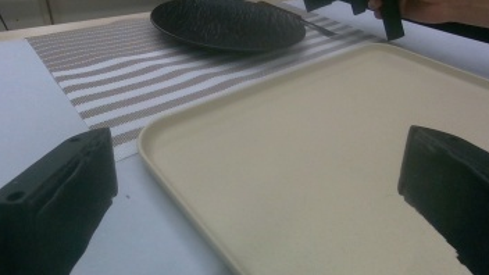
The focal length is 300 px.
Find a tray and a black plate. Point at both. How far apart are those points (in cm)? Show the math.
Tray: pixel (274, 159), depth ≈ 22.2 cm
Black plate: pixel (222, 24), depth ≈ 43.7 cm
Offset in the image plane ≈ 17.2 cm
Depth offset = 43.7 - 22.2 = 21.5 cm
Straight-line distance = sqrt(offset in the image plane^2 + depth offset^2) = sqrt(17.2^2 + 21.5^2) = 27.5 cm
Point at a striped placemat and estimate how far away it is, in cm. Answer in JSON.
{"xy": [129, 74], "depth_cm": 31.1}
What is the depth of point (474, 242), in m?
0.065
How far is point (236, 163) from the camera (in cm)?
21.5
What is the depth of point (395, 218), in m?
0.187
